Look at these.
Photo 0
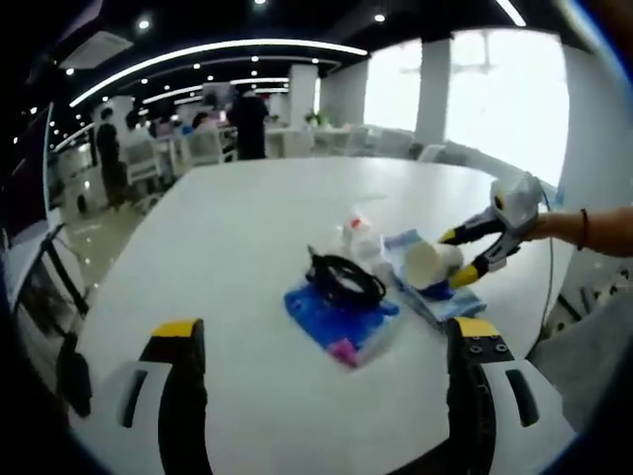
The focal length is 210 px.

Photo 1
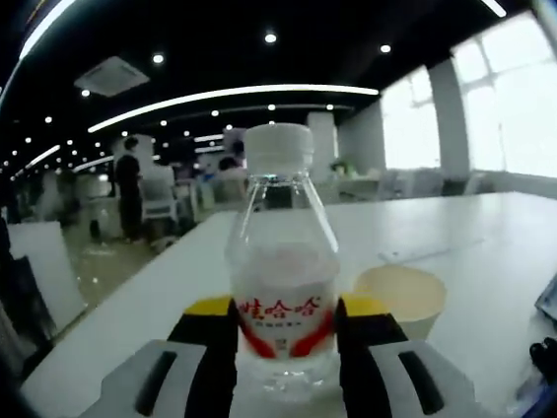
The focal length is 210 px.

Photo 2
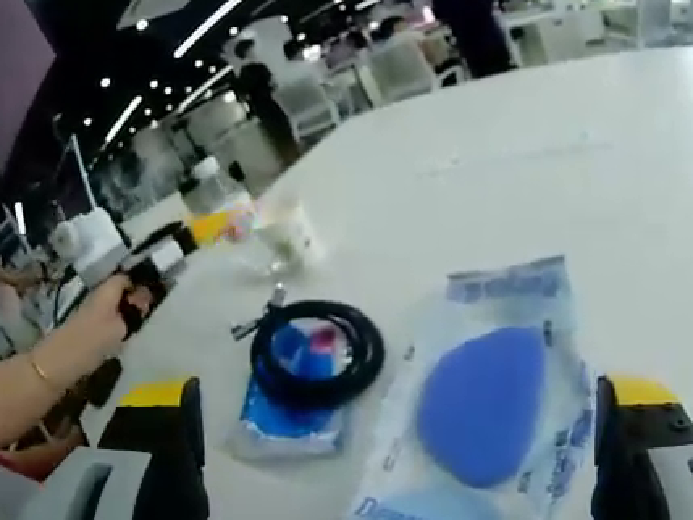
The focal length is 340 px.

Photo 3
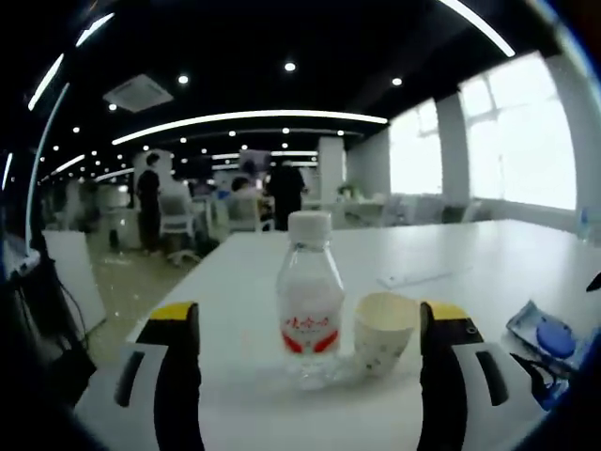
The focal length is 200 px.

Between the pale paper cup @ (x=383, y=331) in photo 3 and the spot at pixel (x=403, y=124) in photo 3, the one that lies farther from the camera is the spot at pixel (x=403, y=124) in photo 3.
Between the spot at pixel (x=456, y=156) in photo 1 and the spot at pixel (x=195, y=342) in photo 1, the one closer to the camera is the spot at pixel (x=195, y=342) in photo 1.
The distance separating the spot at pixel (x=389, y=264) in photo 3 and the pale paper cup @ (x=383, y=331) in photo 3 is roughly 38.9 cm.
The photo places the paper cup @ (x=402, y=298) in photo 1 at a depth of 11.3 cm.
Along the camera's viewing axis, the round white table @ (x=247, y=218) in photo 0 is 46.6 cm out.
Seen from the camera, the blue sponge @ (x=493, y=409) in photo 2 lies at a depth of 17.8 cm.
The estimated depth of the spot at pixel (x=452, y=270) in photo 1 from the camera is 23.4 cm.
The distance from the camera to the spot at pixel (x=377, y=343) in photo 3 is 14.5 cm.
